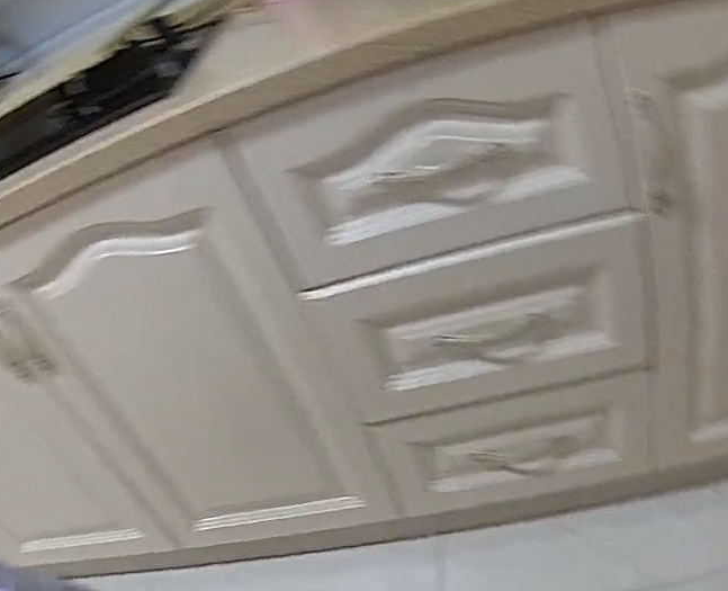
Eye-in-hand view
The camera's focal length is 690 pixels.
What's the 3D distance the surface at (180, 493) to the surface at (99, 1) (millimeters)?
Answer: 892 millimetres
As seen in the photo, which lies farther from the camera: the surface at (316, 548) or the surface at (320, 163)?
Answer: the surface at (316, 548)
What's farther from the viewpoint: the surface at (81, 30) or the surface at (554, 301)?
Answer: the surface at (81, 30)
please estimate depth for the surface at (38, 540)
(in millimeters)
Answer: 1163 millimetres
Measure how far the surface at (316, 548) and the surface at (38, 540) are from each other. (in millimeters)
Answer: 544 millimetres
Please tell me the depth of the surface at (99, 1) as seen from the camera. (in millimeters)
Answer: 1135 millimetres
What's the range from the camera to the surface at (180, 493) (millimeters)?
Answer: 1054 millimetres
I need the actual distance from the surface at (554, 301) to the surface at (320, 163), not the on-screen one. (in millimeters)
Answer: 316 millimetres
